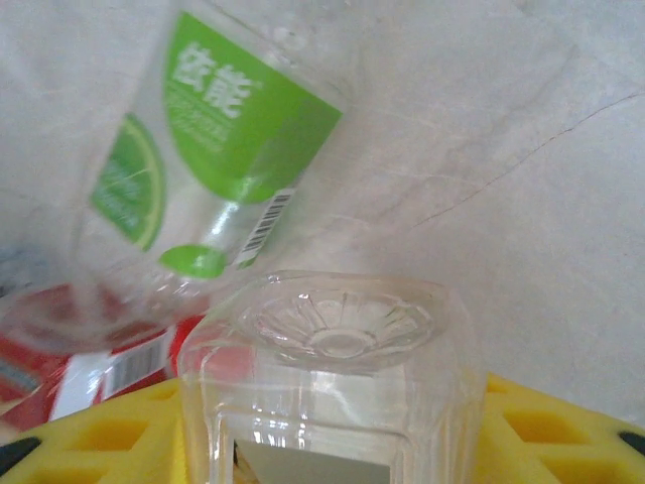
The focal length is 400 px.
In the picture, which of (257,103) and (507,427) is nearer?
(507,427)

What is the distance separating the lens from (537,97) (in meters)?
0.136

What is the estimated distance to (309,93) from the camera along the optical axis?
11.6 cm

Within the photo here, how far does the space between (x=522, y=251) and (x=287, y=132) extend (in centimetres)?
9.4

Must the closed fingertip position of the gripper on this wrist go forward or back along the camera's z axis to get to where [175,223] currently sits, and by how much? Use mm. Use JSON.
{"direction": "forward", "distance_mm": 33}

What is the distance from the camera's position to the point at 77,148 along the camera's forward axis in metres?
0.211

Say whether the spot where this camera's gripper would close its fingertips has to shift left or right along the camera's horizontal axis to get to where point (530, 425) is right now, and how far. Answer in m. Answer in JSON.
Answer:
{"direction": "right", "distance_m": 0.036}

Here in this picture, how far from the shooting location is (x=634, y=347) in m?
0.135

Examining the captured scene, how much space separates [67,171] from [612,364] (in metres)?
0.266

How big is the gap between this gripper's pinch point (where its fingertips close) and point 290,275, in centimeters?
8.6

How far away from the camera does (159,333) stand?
0.176m

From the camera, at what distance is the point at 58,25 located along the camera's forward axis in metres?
0.205

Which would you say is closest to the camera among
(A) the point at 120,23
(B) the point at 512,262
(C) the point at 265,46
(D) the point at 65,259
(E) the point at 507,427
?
(E) the point at 507,427

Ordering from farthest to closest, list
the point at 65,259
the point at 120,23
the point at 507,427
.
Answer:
1. the point at 65,259
2. the point at 120,23
3. the point at 507,427

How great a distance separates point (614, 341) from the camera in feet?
0.449

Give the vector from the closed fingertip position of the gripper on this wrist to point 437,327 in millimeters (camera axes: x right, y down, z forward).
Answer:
(45, -3, 59)

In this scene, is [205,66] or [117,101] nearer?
[205,66]

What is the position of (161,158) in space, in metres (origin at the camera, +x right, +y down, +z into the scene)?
(-0.048, -0.026, 0.122)

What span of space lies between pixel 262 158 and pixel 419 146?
65 millimetres

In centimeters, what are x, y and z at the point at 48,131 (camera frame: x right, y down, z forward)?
(-14.8, -6.2, 21.6)

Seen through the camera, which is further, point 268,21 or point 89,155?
point 89,155

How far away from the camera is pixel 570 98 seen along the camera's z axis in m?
0.133

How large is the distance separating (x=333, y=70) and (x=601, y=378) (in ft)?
0.501

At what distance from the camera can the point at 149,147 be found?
0.406 ft

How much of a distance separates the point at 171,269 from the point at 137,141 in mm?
43

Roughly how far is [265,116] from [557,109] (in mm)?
100

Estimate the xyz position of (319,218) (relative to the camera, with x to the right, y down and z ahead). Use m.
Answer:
(0.001, -0.011, 0.168)
